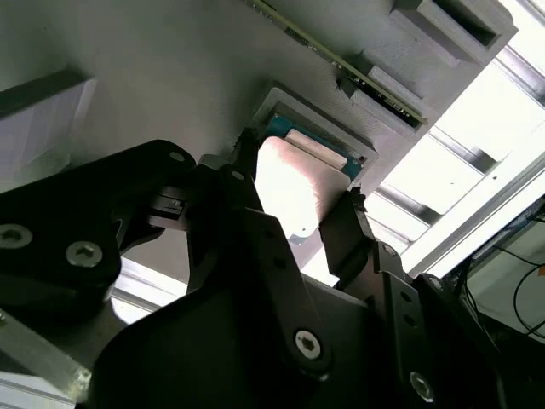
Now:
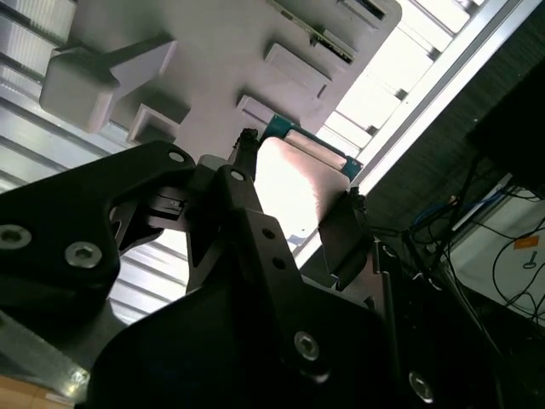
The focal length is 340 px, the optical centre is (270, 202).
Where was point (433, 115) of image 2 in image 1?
[534, 195]
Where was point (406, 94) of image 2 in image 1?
[494, 163]
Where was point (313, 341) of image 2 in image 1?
on the gripper
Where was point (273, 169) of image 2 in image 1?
moved
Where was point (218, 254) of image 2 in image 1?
on the gripper
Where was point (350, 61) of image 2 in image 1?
[416, 123]
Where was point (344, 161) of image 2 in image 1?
moved
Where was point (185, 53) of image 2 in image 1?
[114, 101]
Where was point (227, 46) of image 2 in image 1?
[188, 89]
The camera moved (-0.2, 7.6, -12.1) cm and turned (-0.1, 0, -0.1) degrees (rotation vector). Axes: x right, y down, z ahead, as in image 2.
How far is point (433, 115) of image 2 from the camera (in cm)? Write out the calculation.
Match in image 1: (534, 195)
Lens distortion: small
Without the rotation = (534, 195) rotated by (0.1, 0, 0.1) degrees = (534, 195)
Parallax in x = 534 - 433 = 101 px
Pixels from centre = 534 - 270 = 264 px
Depth = (focal length * move right - pixels from centre * move ahead) / parallax = (340 * (-0.2) - 264 * (-12.1)) / 101 = (-68 - (-3194.4)) / 101 = 3126.4 / 101 = 31.0 cm
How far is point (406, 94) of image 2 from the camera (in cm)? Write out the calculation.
Match in image 1: (494, 163)
Lens distortion: small
Without the rotation = (494, 163) rotated by (0.1, 0, 0.1) degrees = (494, 163)
Parallax in x = 494 - 406 = 88 px
Pixels from centre = 494 - 270 = 224 px
Depth = (focal length * move right - pixels from centre * move ahead) / parallax = (340 * (-0.2) - 224 * (-12.1)) / 88 = (-68 - (-2710.4)) / 88 = 2642.4 / 88 = 30.0 cm
